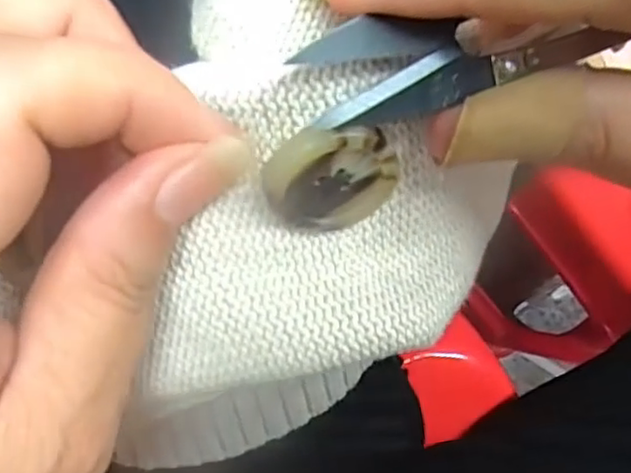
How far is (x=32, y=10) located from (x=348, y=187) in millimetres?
62

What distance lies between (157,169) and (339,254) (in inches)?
1.81

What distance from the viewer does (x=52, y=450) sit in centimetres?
10.5

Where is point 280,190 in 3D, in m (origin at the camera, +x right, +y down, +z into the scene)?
(-0.007, -0.009, 0.124)

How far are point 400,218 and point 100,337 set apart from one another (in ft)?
0.218

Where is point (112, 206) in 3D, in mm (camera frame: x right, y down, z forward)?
(-33, -5, 108)

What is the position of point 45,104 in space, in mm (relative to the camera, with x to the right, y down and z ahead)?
(-37, -18, 91)

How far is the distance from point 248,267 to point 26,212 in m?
0.046

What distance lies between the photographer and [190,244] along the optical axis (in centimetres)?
12.8

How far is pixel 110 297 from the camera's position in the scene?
109 millimetres

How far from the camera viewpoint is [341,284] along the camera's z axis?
139mm

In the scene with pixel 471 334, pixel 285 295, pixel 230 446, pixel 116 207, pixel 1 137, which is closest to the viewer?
pixel 1 137

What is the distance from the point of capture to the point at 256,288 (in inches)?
5.17

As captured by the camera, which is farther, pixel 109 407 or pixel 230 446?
pixel 230 446

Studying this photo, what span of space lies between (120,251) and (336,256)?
48 mm

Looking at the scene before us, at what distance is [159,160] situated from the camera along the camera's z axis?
0.362 ft

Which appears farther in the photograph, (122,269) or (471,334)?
(471,334)

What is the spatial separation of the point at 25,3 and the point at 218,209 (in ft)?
0.155

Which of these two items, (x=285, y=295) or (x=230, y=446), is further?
(x=230, y=446)

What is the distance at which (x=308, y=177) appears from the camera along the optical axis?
12.5 cm

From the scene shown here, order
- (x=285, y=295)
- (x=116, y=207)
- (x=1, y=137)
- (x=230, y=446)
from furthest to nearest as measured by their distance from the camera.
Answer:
(x=230, y=446)
(x=285, y=295)
(x=116, y=207)
(x=1, y=137)

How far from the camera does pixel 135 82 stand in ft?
0.331

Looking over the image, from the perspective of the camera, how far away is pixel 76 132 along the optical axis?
97 mm
